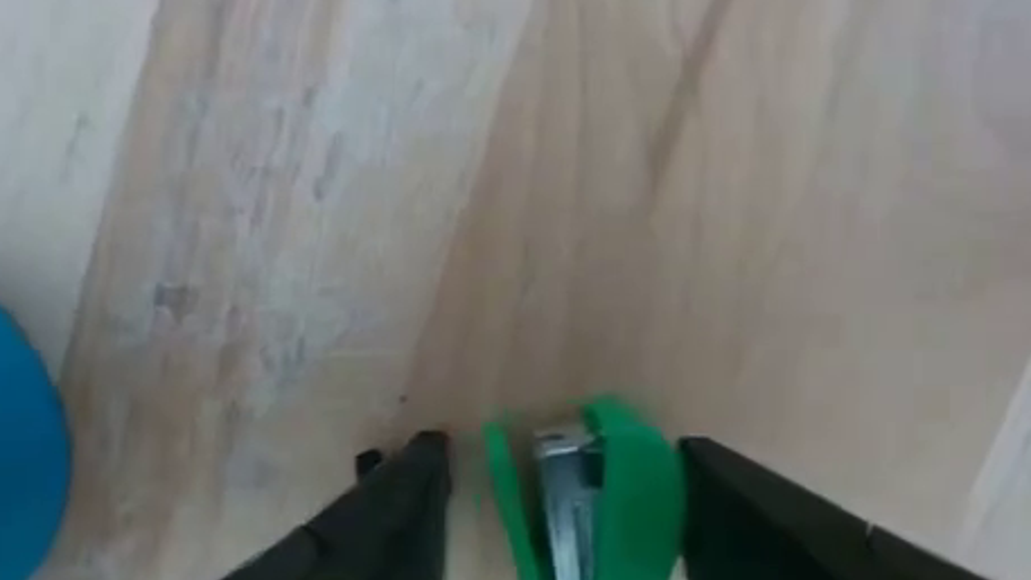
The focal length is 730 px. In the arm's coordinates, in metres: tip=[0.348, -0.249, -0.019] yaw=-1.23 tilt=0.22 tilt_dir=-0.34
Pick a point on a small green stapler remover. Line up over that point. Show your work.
Small green stapler remover: at (583, 531)
Spot straight below the gripper: (554, 458)
Error right in the image ≈ -0.001 m
Error up in the image ≈ -0.001 m
Image right, in the arm's axes = (cos(yaw), sin(yaw)) = (cos(-1.23), sin(-1.23)) = (0.334, -0.942)
Image up, in the arm's axes = (-sin(yaw), cos(yaw)) = (0.942, 0.334)
Move = error right · image right + error up · image up = -0.001 · (0.334, -0.942) + (-0.001) · (0.942, 0.334) = (-0.001, 0.001) m
Goal = tip + move = (0.348, -0.249) + (-0.001, 0.001) = (0.347, -0.248) m
Length of the move = √((-0.001)² + 0.001²) = 0.001 m
Lined up already (within 0.02 m)? 0.001 < 0.02, so yes
